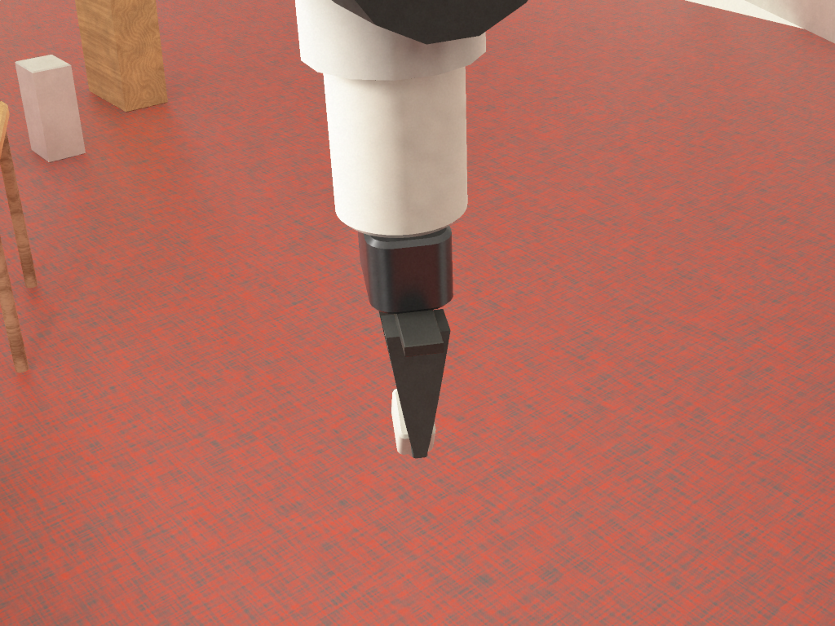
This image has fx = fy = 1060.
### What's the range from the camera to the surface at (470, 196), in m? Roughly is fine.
3.0 meters

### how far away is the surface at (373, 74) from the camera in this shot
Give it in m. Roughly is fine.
0.4 meters

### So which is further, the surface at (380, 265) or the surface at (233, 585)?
the surface at (233, 585)

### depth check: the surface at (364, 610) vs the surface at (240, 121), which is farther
the surface at (240, 121)

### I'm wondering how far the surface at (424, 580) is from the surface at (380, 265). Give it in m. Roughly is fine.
1.3 meters

